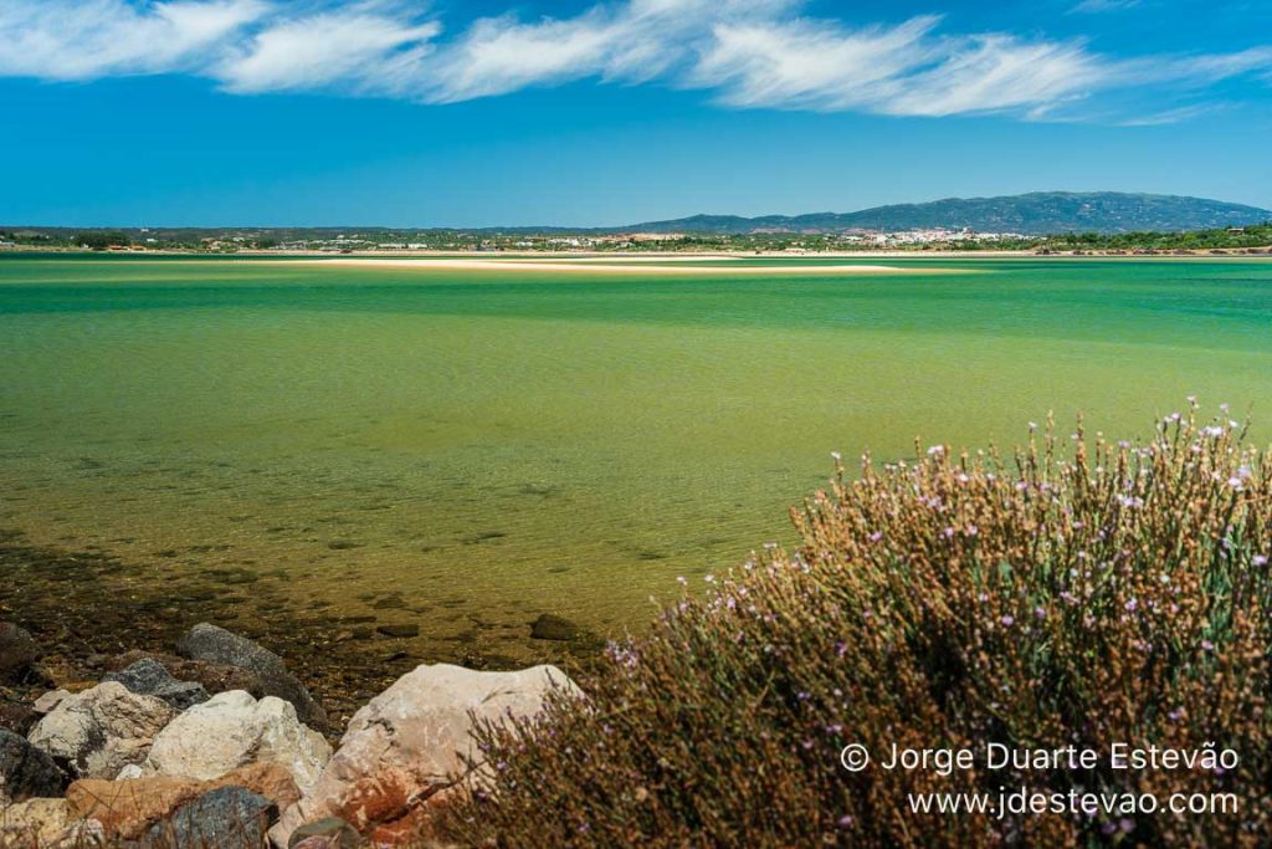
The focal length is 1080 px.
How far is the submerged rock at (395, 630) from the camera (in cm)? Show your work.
Endpoints: (376, 631), (419, 630)
Physical span ≈ 34.8 cm
Apparent span = √((419 - 376)² + (631 - 630)²) = 43 px
Distance = focal length × physical span / apparent span = 1080 × 34.8 / 43 = 874.0 cm
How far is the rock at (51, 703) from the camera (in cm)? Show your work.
Endpoints: (34, 712), (65, 689)
Physical span ≈ 26.4 cm
Apparent span = √((65 - 34)² + (712 - 689)²) = 39 px
Distance = focal length × physical span / apparent span = 1080 × 26.4 / 39 = 731.1 cm
